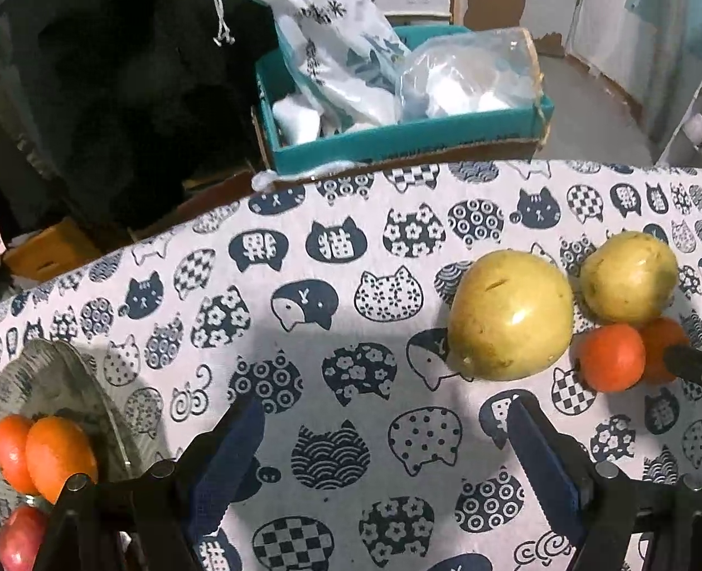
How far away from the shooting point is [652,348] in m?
0.16

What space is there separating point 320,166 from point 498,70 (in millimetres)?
255

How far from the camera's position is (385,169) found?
0.36 m

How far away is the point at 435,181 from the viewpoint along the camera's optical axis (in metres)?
0.23

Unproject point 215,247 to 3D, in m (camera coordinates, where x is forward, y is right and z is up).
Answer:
(0.219, -0.092, 0.026)

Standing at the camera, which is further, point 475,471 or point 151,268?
point 151,268

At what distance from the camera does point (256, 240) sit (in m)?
0.22

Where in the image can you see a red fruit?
[21, 539]

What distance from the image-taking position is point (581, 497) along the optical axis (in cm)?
5.4

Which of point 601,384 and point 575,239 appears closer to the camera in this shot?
point 601,384

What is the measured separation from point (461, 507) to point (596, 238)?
22.3 centimetres

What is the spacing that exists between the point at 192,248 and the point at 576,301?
0.28m

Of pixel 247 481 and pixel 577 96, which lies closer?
pixel 247 481

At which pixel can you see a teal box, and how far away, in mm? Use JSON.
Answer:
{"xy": [403, 134], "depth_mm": 328}

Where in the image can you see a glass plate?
(68, 380)

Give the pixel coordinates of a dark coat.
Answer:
(107, 67)

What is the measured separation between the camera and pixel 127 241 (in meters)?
0.70

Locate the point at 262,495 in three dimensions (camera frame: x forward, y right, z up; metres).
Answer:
(0.144, -0.047, -0.103)

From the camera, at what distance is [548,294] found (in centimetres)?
14.1

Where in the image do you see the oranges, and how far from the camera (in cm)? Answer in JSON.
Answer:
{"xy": [612, 358], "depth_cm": 14.9}

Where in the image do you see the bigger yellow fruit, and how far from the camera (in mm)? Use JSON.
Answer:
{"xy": [512, 313], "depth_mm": 140}

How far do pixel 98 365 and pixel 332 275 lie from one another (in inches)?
7.74

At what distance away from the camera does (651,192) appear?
0.23 meters
